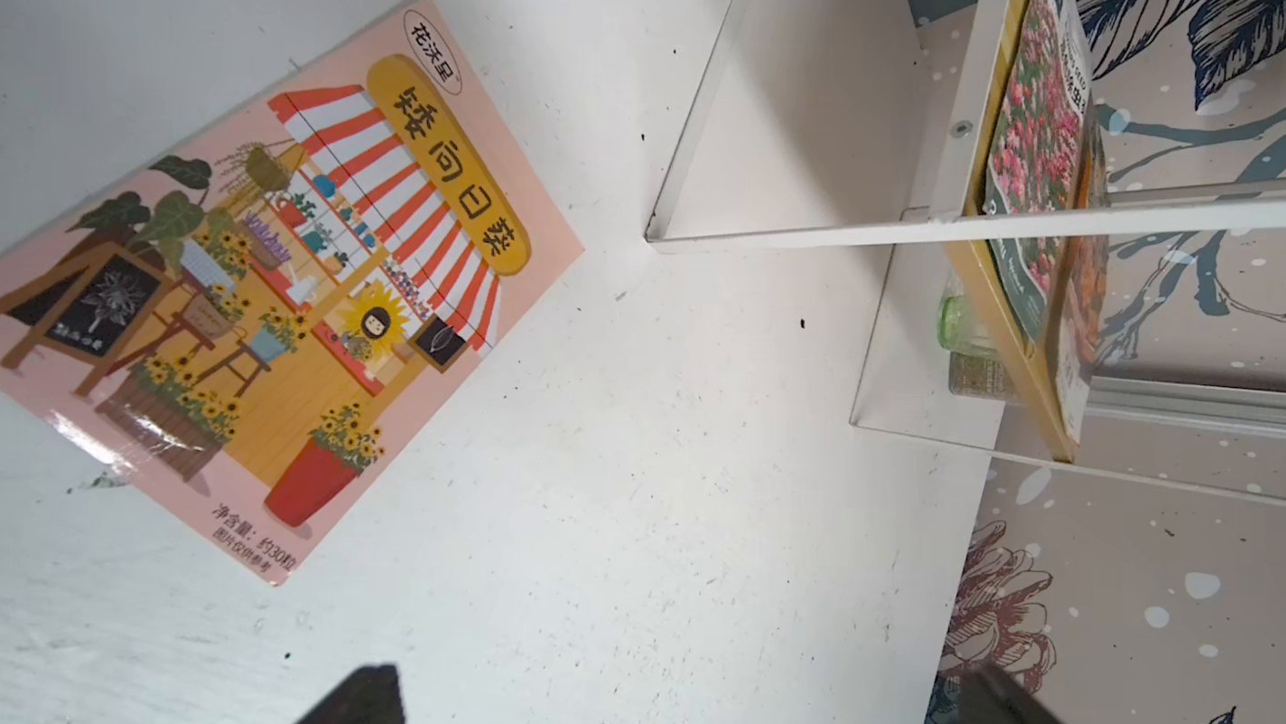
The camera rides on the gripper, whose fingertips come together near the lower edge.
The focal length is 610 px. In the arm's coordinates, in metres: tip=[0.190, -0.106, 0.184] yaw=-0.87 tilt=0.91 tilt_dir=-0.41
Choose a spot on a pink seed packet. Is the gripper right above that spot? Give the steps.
Pink seed packet: at (243, 284)
Spot straight below the gripper: (297, 464)
Offset right in the image ≈ -0.011 m
Offset up in the image ≈ 0.058 m
Image right, in the arm's axes = (cos(yaw), sin(yaw)) = (cos(-0.87), sin(-0.87)) = (0.645, -0.764)
Image up, in the arm's axes = (-sin(yaw), cos(yaw)) = (0.764, 0.645)
Move = offset right × image right + offset up × image up = -0.011 × (0.645, -0.764) + 0.058 × (0.764, 0.645) = (0.037, 0.046) m
Goal = tip + move = (0.190, -0.106) + (0.037, 0.046) = (0.227, -0.060) m
Length of the move = √(0.037² + 0.046²) = 0.059 m
Lined up (within 0.02 m)? 0.059 ≥ 0.02, so no
